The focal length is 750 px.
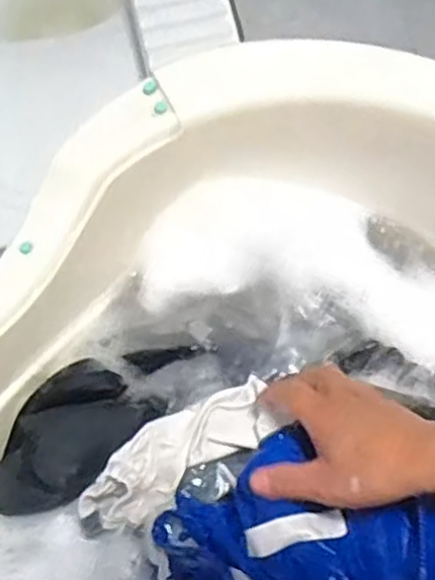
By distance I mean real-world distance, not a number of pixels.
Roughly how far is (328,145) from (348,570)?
34.2 centimetres

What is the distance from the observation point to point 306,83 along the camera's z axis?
2.056ft

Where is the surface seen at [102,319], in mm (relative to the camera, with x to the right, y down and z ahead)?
(-95, 28, 655)

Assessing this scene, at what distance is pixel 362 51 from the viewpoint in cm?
62.7

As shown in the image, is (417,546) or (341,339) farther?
(341,339)

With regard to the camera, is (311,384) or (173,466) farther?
(173,466)

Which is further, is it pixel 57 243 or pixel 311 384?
pixel 57 243

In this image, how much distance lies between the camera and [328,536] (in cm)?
49.4

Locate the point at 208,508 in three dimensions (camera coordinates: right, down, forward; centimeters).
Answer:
(-0.7, 17.2, 57.7)

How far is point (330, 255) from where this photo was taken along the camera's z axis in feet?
2.156

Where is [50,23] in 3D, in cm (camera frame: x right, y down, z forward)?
(-22.8, -35.9, 119.3)

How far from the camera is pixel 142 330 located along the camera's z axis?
2.143 ft

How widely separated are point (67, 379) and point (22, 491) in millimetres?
94

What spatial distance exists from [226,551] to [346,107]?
35.0 cm

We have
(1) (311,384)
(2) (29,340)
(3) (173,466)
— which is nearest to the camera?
(1) (311,384)

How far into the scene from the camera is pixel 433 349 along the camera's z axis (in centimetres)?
60.8

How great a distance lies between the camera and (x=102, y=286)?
0.672 metres

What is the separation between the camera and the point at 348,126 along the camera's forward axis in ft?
2.046

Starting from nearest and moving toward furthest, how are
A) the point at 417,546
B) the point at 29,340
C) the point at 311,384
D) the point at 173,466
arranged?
the point at 417,546 → the point at 311,384 → the point at 173,466 → the point at 29,340

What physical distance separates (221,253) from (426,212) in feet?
0.584

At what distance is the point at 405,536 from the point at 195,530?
164 millimetres

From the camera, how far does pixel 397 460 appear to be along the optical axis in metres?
0.426

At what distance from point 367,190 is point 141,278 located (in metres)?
0.207
